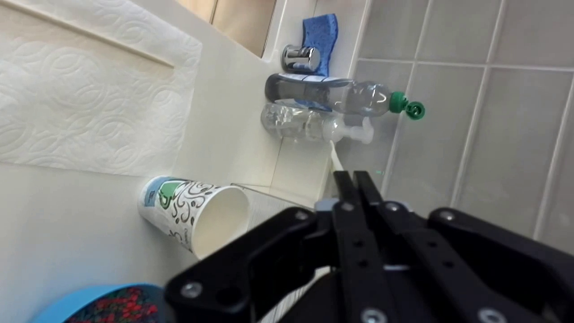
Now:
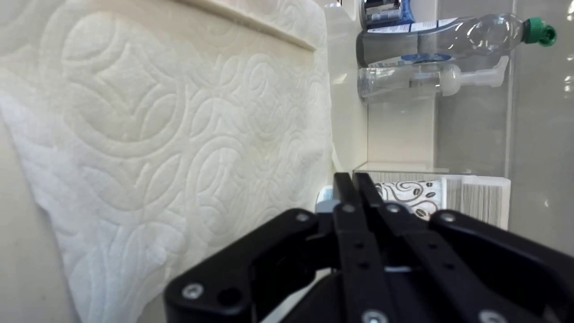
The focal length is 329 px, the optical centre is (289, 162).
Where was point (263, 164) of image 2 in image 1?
[58, 122]
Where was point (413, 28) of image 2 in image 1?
[306, 79]
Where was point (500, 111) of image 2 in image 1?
[380, 169]
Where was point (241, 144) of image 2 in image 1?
[28, 98]
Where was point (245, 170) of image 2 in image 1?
[28, 117]
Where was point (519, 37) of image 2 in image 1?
[386, 105]
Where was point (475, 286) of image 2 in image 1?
on the gripper
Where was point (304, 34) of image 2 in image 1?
[156, 51]
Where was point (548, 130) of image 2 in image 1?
[413, 196]
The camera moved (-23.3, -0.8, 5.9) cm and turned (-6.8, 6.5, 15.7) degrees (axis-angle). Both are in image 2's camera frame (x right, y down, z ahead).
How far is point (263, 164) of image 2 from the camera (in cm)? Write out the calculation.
Match in image 1: (58, 122)
Lens distortion: small
Without the rotation = (58, 122) rotated by (6.8, -6.5, -15.7) degrees = (-14, 153)
Shift in x = -14 - 263 = -277 px
Pixels from centre = -14 - 289 = -303 px
Depth = (focal length * move right - pixels from centre * move ahead) / shift = (329 * (-23.3) - (-303) * 5.9) / (-277) = (-7665.7 - (-1787.7)) / (-277) = -5878 / (-277) = 21.2 cm
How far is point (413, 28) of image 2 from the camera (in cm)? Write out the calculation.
Match in image 1: (306, 79)
Lens distortion: small
Without the rotation = (306, 79) rotated by (6.8, -6.5, -15.7) degrees = (239, 40)
Shift in x = 239 - 413 = -174 px
Pixels from centre = 239 - 289 = -50 px
Depth = (focal length * move right - pixels from centre * move ahead) / shift = (329 * (-23.3) - (-50) * 5.9) / (-174) = (-7665.7 - (-295)) / (-174) = -7370.7 / (-174) = 42.4 cm
